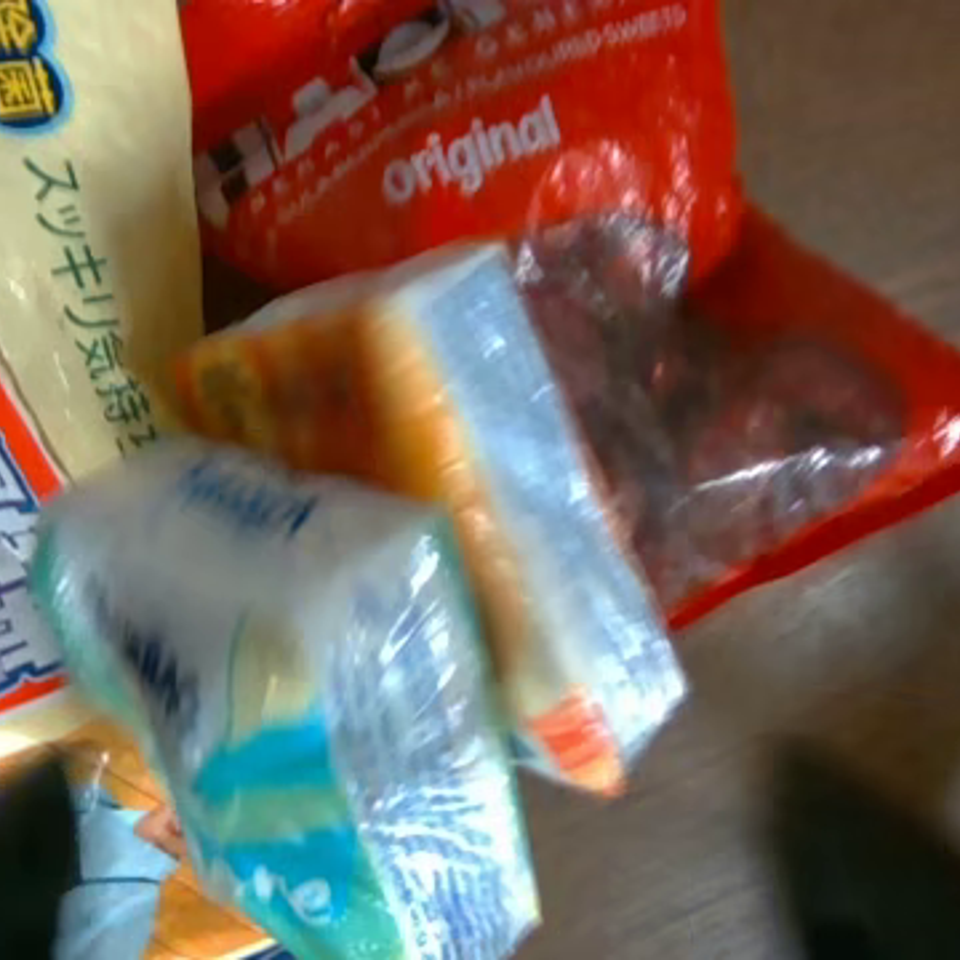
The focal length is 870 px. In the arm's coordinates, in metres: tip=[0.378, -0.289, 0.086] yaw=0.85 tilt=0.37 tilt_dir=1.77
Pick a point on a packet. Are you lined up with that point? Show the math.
Packet: pixel (252, 588)
Where the gripper would land: (426, 788)
Gap right in the picture ≈ -0.018 m
Gap up in the picture ≈ 0.024 m
Picture right, in the arm's axes = (cos(yaw), sin(yaw)) = (cos(0.85), sin(0.85)) = (0.660, 0.751)
Picture up, in the arm's axes = (-sin(yaw), cos(yaw)) = (-0.751, 0.660)
Move = gap right × picture right + gap up × picture up = -0.018 × (0.660, 0.751) + 0.024 × (-0.751, 0.660) = (-0.030, 0.002) m
New position = tip + move = (0.378, -0.289) + (-0.030, 0.002) = (0.348, -0.287) m
Length of the move = √((-0.030)² + 0.002²) = 0.030 m
Lined up (within 0.02 m)? 0.030 ≥ 0.02, so no
